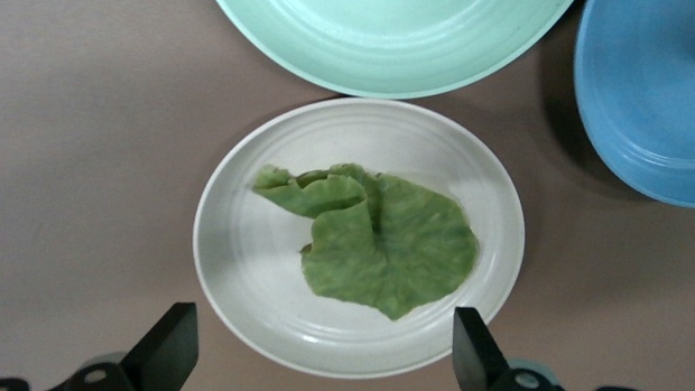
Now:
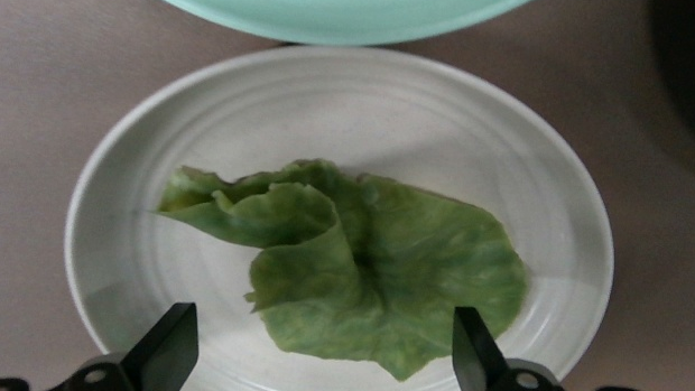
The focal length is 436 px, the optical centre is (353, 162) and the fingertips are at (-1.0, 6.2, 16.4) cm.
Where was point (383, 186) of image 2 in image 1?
[392, 180]
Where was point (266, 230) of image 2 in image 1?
[318, 204]
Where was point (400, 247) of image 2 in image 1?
[399, 219]
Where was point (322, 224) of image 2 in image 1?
[353, 202]
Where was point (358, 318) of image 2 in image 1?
[369, 269]
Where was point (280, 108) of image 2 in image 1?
[333, 131]
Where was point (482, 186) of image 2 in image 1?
[450, 183]
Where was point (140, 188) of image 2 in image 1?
[241, 176]
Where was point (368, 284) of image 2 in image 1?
[378, 245]
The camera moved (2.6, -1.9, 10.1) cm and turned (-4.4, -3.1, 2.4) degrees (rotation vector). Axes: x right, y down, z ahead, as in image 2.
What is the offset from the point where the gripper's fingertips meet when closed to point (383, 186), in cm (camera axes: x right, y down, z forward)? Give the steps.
Same point in image 1: (392, 180)
Lens distortion: small
Corrected for the turn = (392, 180) rotated by (4.4, 3.1, -2.4) degrees = (416, 144)
Parallax in y = 144 - 186 = -42 px
Pixels from centre = 144 - 162 = -18 px
Depth = (focal length × move down - pixels from centre × move ahead) / parallax = (436 × (-1.9) - (-18) × 10.1) / (-42) = (-828.4 - (-181.8)) / (-42) = -646.6 / (-42) = 15.4 cm
Right of the camera = (x - centre x) × depth / focal length = (383 - 353) × 15.4 / 436 = 1.1 cm
Down from the camera = (y - centre y) × depth / focal length = (186 - 162) × 15.4 / 436 = 0.8 cm
From the fingertips = (right, down, depth) - fingertips = (1.1, 0.8, 15.4) - (-1.0, 6.2, 16.4) = (2.1, -5.4, -1.0) cm
Would closing now pinch that exact spot? no
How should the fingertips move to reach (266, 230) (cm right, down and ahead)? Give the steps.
Same point in image 1: (318, 204)
Lens distortion: small
Corrected for the turn = (318, 204) rotated by (4.4, 3.1, -2.4) degrees = (343, 171)
Parallax in x = 343 - 266 = 77 px
Pixels from centre = 343 - 353 = -10 px
Depth = (focal length × move right - pixels from centre × move ahead) / parallax = (436 × 2.6 - (-10) × 10.1) / 77 = (1133.6 - (-101)) / 77 = 1234.6 / 77 = 16.0 cm
Right of the camera = (x - centre x) × depth / focal length = (266 - 353) × 16.0 / 436 = -3.2 cm
Down from the camera = (y - centre y) × depth / focal length = (230 - 162) × 16.0 / 436 = 2.5 cm
From the fingertips = (right, down, depth) - fingertips = (-3.2, 2.5, 16.0) - (-1.0, 6.2, 16.4) = (-2.2, -3.7, -0.4) cm
Would closing now pinch that exact spot? no
